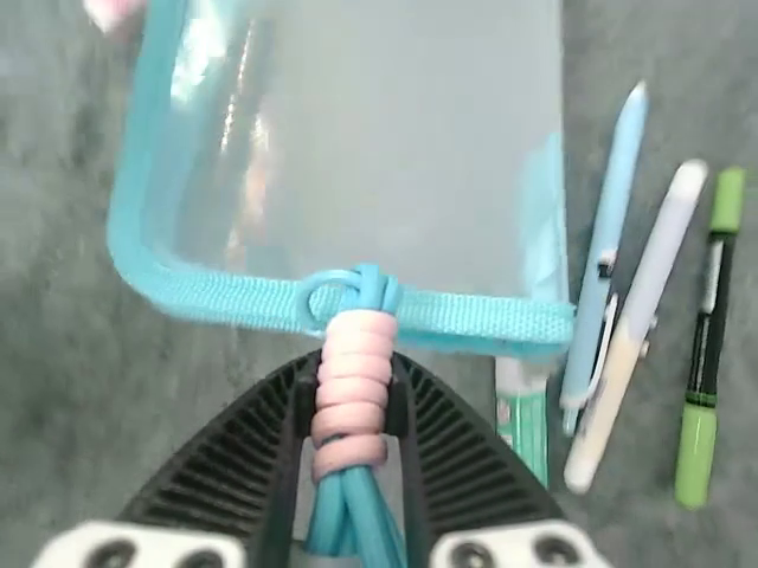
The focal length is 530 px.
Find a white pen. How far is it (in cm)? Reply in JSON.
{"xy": [638, 331], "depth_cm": 22.3}
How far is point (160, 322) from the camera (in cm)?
22.4
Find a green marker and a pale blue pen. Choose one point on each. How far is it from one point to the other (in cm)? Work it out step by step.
Green marker: pixel (706, 343), depth: about 22.3 cm
Pale blue pen: pixel (604, 249), depth: about 22.4 cm
Gap across the image: about 5.8 cm
Depth gap = 22.4 - 22.3 = 0.1 cm
Total distance = sqrt(gap across the image^2 + depth gap^2) = sqrt(5.8^2 + 0.1^2) = 5.8 cm
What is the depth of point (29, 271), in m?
0.223
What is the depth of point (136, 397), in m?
0.223
